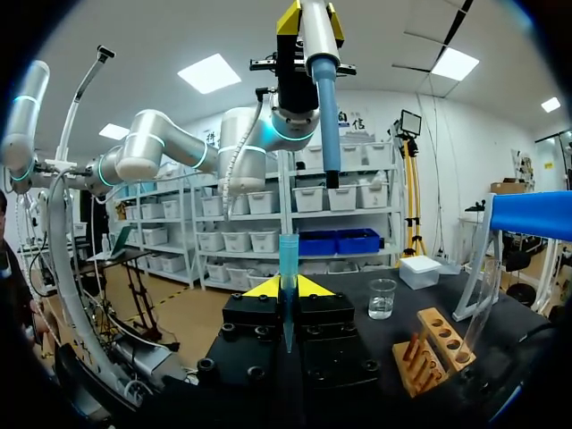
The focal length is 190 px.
<question>If I drew a straight line from pixel 140,190 to pixel 162,339, how long would it be (m)? Digits only.</question>
<answer>2.55</answer>
<question>How big is the depth gap between pixel 140,190 and pixel 162,339 (m)? Digits only.</question>
<answer>1.50</answer>
<question>Checking: how far is pixel 391,175 from my camera right now (m)? Digits only.</question>
<answer>1.94</answer>
<question>Which is nearest the camera out of pixel 240,121 and pixel 315,168?</question>
<answer>pixel 240,121</answer>
<question>Estimate the camera's range to pixel 419,180. Measure in m. Digits only.</question>
<answer>2.04</answer>
<question>Estimate, in the real 3D scene, the distance from pixel 416,232 to pixel 391,175. Measure in m. Digits only.</question>
<answer>0.72</answer>
<question>Camera distance of pixel 416,232 (m)? Digits only.</question>
<answer>1.71</answer>
